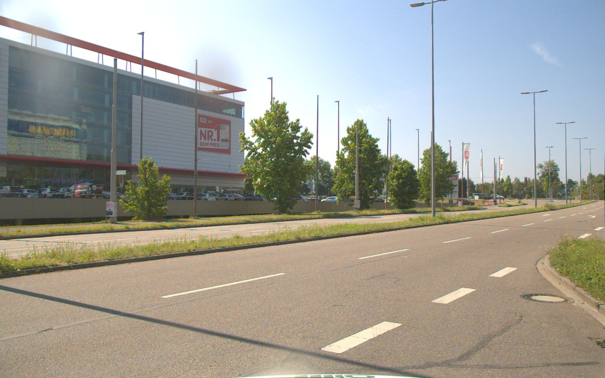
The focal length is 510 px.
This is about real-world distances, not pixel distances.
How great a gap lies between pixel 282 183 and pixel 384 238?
91.2 feet

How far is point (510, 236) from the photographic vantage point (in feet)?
66.9

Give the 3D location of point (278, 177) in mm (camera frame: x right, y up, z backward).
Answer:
(-2764, 776, -47957)

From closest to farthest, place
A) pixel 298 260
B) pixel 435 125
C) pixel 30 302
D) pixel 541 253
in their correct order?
pixel 30 302 → pixel 298 260 → pixel 541 253 → pixel 435 125

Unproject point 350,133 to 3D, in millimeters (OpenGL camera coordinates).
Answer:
(5106, 5941, -59880)

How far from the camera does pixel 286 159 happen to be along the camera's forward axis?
4703 centimetres

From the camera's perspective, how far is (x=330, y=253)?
45.1 feet

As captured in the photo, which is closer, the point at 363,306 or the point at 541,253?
the point at 363,306

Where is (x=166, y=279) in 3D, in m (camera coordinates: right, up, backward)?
(-2.61, -1.65, -9.40)

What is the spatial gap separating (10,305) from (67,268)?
3126 millimetres

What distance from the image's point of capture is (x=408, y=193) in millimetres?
71463

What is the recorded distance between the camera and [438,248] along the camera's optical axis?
51.0ft

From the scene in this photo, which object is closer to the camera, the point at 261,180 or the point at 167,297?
the point at 167,297

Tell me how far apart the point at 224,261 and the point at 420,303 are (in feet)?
18.7

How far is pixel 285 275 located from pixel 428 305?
11.3 feet

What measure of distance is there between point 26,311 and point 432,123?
2533cm

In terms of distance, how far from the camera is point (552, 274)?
34.3 feet

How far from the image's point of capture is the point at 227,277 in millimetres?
9762

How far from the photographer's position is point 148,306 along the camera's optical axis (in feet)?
23.6

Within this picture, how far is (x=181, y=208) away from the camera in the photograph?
4380 centimetres

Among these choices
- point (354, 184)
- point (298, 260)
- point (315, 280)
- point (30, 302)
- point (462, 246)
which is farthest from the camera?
point (354, 184)

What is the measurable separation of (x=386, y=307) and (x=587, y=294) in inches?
129

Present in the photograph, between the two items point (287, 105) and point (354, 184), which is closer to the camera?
point (287, 105)
